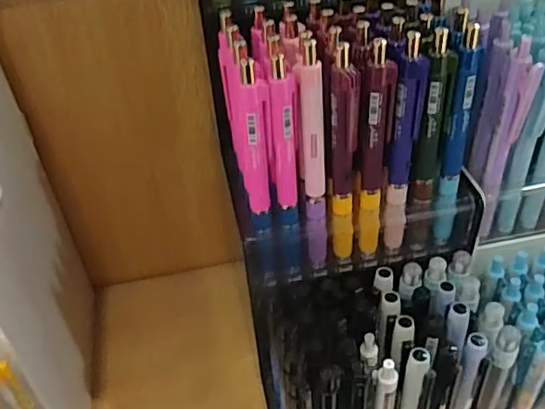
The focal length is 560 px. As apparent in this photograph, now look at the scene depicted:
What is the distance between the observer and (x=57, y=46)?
0.41m

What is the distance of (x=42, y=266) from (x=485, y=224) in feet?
1.00

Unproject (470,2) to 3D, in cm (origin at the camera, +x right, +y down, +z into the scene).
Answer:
(11.0, -11.2, 31.7)

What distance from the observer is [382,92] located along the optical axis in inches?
10.83

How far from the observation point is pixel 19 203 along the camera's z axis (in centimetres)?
38.2

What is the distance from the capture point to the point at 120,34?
1.358ft

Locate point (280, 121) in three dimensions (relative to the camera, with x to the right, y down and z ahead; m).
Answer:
(0.004, -0.040, 0.275)

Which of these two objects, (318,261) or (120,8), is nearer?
(318,261)

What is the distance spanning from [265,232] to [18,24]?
232mm

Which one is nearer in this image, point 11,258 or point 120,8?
point 11,258

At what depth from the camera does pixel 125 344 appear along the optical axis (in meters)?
0.52

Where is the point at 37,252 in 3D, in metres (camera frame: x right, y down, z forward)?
(-0.168, 0.034, 0.400)

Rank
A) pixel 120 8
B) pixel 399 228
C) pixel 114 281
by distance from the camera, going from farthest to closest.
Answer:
pixel 114 281, pixel 120 8, pixel 399 228

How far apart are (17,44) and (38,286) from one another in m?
0.17

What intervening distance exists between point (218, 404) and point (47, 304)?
0.516 feet

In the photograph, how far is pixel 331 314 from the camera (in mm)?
312

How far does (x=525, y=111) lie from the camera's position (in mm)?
294

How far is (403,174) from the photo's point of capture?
0.31 metres

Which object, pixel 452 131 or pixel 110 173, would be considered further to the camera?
pixel 110 173

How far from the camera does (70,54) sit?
416 mm

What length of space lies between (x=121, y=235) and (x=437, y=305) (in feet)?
1.04

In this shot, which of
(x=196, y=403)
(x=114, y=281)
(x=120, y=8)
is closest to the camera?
(x=120, y=8)

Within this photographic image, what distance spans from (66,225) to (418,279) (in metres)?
0.32
